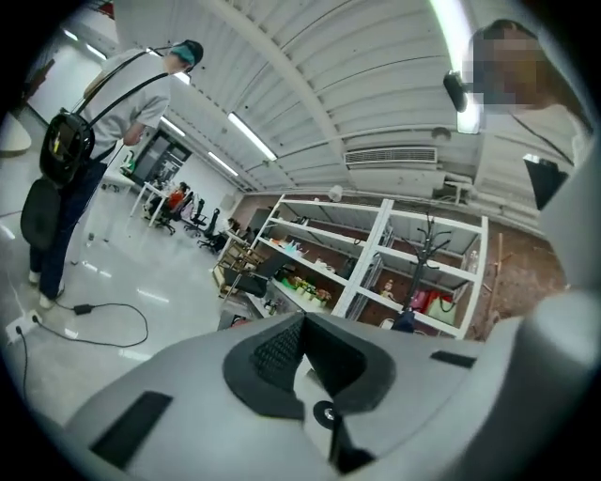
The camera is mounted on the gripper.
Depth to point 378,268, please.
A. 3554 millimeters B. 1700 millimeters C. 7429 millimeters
B.
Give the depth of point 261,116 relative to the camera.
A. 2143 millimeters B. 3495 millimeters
A.
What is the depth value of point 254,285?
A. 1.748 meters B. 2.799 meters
A.
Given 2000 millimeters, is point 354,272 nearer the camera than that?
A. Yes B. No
A.
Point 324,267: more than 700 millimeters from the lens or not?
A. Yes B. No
A.
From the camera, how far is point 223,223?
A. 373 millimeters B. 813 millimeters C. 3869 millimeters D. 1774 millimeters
C.
